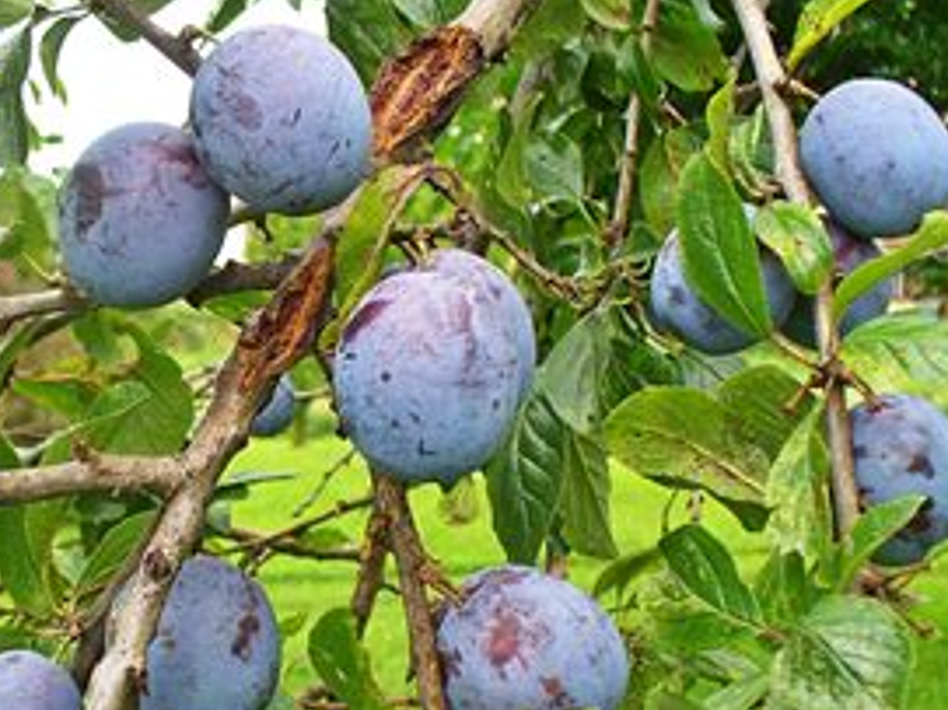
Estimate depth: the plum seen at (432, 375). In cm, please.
55.1 cm
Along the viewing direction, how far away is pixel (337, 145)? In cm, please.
58.8 cm
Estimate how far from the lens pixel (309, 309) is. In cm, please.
58.2 cm
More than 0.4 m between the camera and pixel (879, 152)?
Yep
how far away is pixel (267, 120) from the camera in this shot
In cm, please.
58.1 cm
